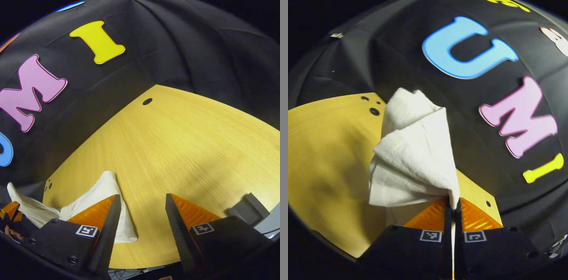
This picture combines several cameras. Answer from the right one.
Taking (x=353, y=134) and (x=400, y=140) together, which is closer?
(x=400, y=140)

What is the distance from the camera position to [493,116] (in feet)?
1.418

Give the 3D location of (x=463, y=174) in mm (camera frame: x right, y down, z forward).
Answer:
(208, 237, 690)

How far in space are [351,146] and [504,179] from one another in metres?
0.763

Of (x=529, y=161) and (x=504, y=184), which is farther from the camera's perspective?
(x=504, y=184)

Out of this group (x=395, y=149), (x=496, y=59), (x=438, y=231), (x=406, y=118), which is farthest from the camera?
(x=496, y=59)

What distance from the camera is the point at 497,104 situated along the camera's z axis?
1.308ft

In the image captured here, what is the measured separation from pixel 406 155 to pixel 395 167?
19mm

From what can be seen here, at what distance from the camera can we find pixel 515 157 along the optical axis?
0.491 metres

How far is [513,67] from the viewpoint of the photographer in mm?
294

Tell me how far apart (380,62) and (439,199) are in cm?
63.9

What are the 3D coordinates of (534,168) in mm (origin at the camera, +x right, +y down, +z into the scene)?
(562, 176, 471)

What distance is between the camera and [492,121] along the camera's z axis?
17.53 inches

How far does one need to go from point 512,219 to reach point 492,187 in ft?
1.306

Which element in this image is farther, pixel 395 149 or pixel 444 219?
pixel 395 149

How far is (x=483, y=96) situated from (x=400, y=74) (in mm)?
364

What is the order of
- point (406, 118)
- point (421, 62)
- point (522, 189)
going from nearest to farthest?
point (406, 118) → point (421, 62) → point (522, 189)

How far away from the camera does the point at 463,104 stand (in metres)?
0.449

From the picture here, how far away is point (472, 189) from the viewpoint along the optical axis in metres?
0.616

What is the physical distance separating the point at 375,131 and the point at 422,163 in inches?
15.33

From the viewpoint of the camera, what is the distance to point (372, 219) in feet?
0.682

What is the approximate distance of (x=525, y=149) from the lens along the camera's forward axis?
452 mm

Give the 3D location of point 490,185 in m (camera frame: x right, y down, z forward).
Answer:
(0.379, 0.326, 0.665)
